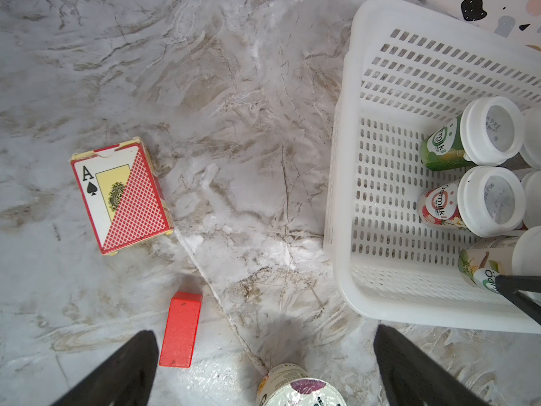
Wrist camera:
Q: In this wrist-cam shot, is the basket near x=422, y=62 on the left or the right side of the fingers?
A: right
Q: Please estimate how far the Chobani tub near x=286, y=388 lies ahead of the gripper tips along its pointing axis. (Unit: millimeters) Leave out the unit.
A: 50
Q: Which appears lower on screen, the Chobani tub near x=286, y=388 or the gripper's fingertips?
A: the Chobani tub near x=286, y=388
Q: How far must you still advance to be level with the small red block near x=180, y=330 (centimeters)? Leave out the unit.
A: 7.9
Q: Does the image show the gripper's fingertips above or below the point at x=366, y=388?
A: above
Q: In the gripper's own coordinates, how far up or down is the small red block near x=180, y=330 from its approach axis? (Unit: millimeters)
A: down by 99
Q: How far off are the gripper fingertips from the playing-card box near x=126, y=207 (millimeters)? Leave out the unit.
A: 192
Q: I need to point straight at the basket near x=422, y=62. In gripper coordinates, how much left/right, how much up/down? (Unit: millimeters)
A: right by 163, up by 110
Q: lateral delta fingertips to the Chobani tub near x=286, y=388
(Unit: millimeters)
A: right by 17
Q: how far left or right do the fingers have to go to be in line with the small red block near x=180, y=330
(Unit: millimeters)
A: left by 80
